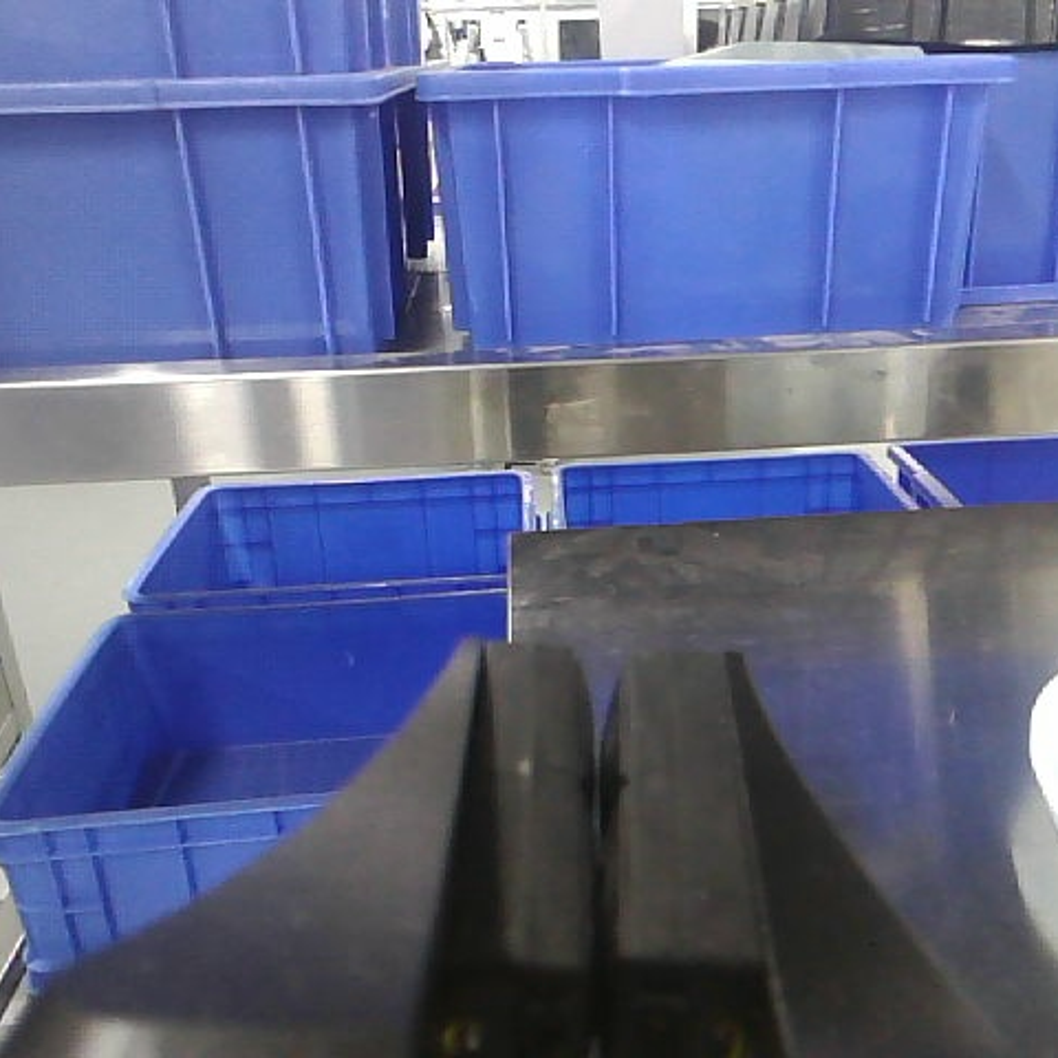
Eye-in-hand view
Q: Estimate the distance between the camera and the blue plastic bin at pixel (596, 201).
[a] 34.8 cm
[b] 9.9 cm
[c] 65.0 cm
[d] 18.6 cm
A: c
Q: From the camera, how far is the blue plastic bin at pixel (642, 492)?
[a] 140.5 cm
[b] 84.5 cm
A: a
